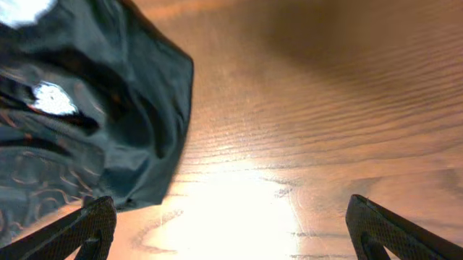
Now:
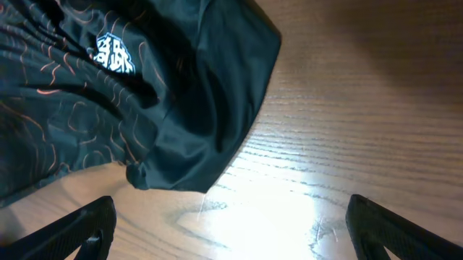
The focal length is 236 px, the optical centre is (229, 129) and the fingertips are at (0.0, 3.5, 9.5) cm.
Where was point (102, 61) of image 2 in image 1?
[41, 106]
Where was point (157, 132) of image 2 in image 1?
[104, 155]
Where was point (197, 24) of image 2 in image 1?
[123, 62]
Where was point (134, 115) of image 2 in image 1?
[81, 149]
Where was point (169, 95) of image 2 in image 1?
[108, 120]
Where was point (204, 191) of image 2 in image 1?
[159, 203]
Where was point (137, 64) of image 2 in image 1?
[76, 103]
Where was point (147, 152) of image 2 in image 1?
[99, 177]
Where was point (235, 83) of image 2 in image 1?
[163, 101]
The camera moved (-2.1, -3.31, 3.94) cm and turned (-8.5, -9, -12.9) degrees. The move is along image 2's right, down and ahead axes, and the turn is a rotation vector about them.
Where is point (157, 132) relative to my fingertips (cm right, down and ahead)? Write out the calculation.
Match in image 1: (104, 155)
Lens distortion: small
Without the rotation = (104, 155) rotated by (8.5, 9, 12.9) degrees = (149, 97)
Disparity in y = 97 - 132 = -35 px
Pixels from centre = 97 - 129 = -32 px
Depth = (focal length * move down - pixels from centre * move ahead) / disparity = (236 * (-3.31) - (-32) * 3.94) / (-35) = (-781.16 - (-126.08)) / (-35) = -655.08 / (-35) = 18.7 cm
Right of the camera = (x - centre x) * depth / focal length = (157 - 229) * 18.7 / 236 = -5.7 cm
Down from the camera = (y - centre y) * depth / focal length = (132 - 129) * 18.7 / 236 = 0.2 cm
From the fingertips = (right, down, depth) - fingertips = (-5.7, 0.2, 18.7) - (0.0, 3.5, 9.5) = (-5.7, -3.3, 9.2) cm
Would closing now pinch that exact spot? no
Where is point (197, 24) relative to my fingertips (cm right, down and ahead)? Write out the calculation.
Match in image 1: (123, 62)
Lens distortion: small
Without the rotation = (123, 62) rotated by (8.5, 9, 12.9) degrees = (181, 8)
Disparity in x = 181 - 197 = -16 px
Pixels from centre = 181 - 229 = -48 px
Depth = (focal length * move right - pixels from centre * move ahead) / disparity = (236 * (-2.1) - (-48) * 3.94) / (-16) = (-495.6 - (-189.12)) / (-16) = -306.48 / (-16) = 19.2 cm
Right of the camera = (x - centre x) * depth / focal length = (197 - 229) * 19.2 / 236 = -2.6 cm
Down from the camera = (y - centre y) * depth / focal length = (24 - 129) * 19.2 / 236 = -8.5 cm
From the fingertips = (right, down, depth) - fingertips = (-2.6, -8.5, 19.2) - (0.0, 3.5, 9.5) = (-2.6, -12.0, 9.7) cm
Would closing now pinch that exact spot? no
